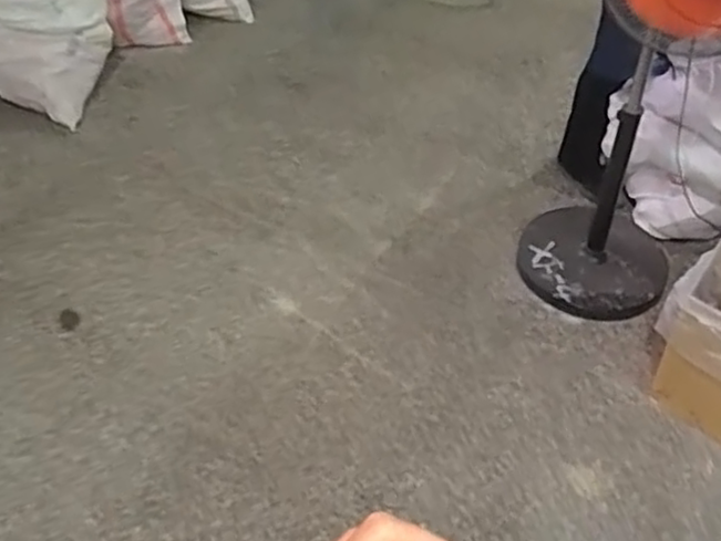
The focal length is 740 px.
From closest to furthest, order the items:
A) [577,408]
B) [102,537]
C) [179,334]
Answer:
[102,537] → [577,408] → [179,334]

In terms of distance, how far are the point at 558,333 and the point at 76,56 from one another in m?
1.829

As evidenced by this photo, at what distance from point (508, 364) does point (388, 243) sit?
1.782 ft

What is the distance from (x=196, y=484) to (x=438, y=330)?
681mm

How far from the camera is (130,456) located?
5.643ft

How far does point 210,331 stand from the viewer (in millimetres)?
1995

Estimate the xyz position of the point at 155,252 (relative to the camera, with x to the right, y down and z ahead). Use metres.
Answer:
(-0.582, -0.055, 2.205)

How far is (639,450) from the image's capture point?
173.6 centimetres

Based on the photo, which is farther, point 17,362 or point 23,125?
point 23,125

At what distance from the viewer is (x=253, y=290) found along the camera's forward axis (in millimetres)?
2091

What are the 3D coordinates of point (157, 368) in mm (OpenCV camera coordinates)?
(-486, 235, 1888)

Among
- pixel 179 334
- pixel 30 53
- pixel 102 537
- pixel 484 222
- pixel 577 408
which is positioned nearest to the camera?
pixel 102 537

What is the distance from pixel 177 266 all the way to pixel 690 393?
139.8 cm

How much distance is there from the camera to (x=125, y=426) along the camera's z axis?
177.5 cm

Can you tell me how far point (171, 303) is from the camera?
2.055 meters

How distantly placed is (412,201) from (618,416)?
915 millimetres

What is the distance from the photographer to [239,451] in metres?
1.718

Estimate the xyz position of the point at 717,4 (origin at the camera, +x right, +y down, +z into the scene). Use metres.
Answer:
(0.708, -0.527, 1.379)

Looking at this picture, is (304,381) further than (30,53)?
No

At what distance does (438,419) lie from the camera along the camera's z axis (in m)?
1.770

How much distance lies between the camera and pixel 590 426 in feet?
5.730

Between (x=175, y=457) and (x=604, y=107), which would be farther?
(x=604, y=107)

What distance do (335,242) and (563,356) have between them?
746mm
